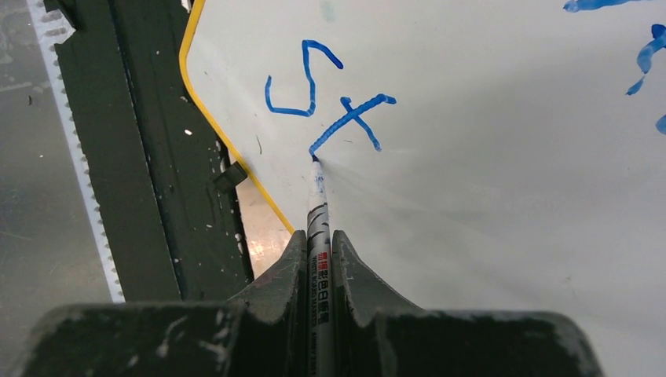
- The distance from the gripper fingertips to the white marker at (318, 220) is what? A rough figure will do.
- ~1 cm
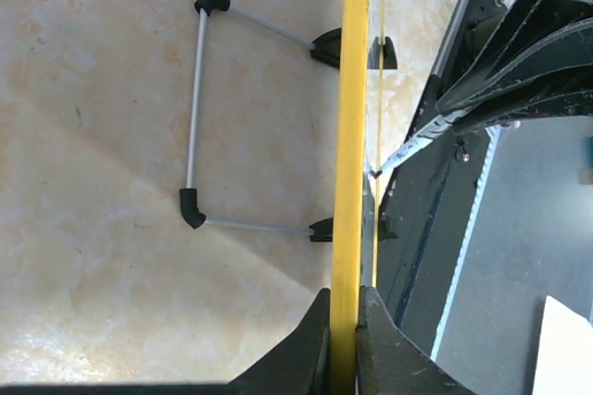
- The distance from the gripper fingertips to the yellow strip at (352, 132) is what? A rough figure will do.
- ~6 cm
